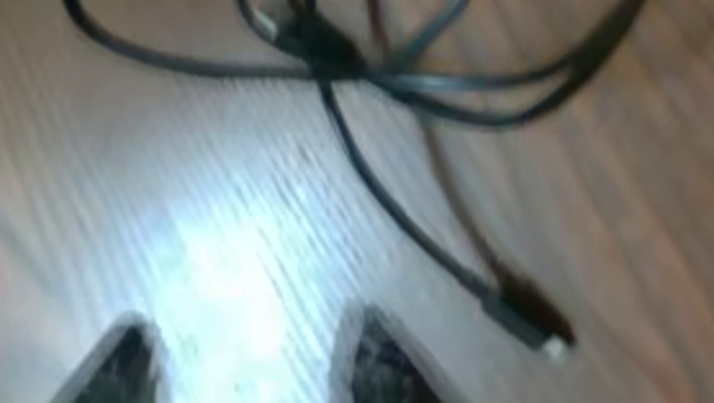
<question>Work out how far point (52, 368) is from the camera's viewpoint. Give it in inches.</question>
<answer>Approximately 14.0 inches.</answer>
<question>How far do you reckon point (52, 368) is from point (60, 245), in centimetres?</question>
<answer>Approximately 5.3 centimetres.</answer>
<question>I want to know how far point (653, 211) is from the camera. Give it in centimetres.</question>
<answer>I'd estimate 26.5 centimetres.</answer>
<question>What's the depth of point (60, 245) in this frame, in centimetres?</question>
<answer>It's roughly 35.2 centimetres from the lens.</answer>
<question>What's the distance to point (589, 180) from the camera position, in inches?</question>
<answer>About 10.7 inches.</answer>
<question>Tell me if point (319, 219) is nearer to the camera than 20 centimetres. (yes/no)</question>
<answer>no</answer>
